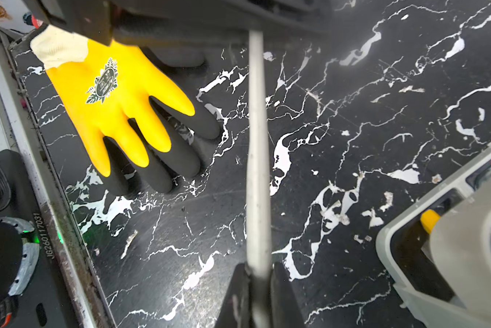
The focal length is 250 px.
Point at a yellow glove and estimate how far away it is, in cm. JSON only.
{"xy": [111, 86], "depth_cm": 22.4}
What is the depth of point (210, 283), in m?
0.18
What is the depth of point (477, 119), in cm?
20.3
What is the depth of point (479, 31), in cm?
23.1
